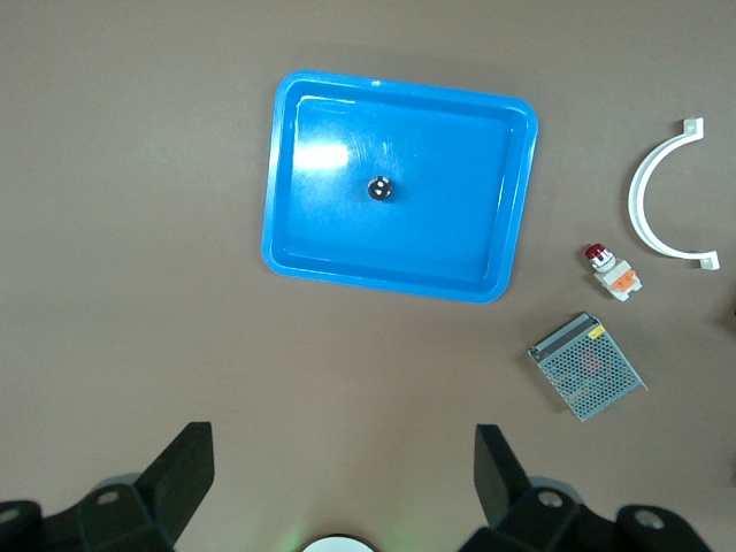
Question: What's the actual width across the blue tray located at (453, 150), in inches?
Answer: 13.0

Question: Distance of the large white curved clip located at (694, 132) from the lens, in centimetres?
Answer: 55.2

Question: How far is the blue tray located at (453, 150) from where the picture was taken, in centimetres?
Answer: 58.9

